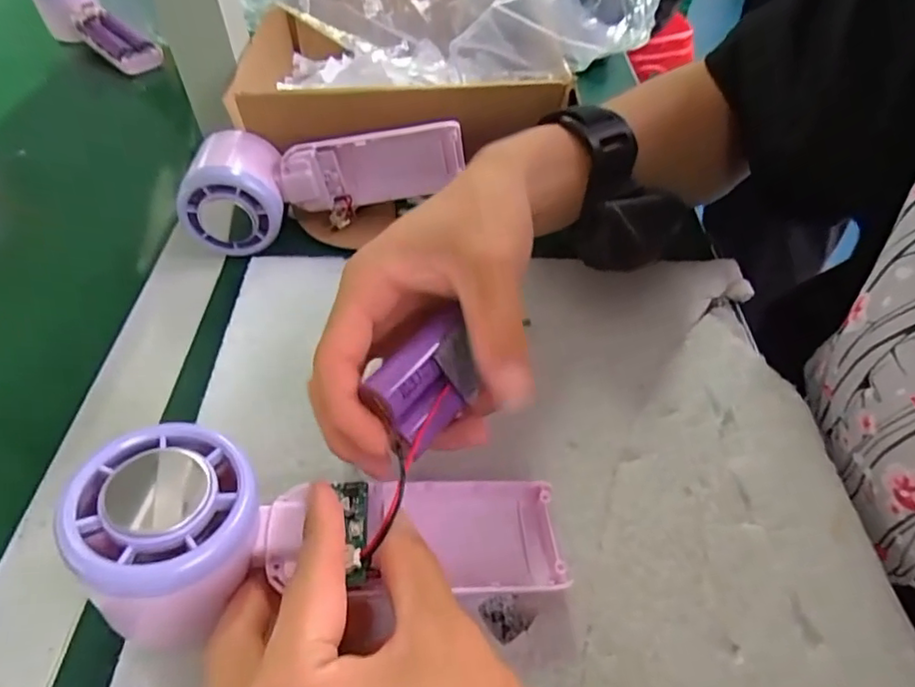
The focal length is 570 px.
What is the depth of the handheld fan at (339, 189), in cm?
34.8
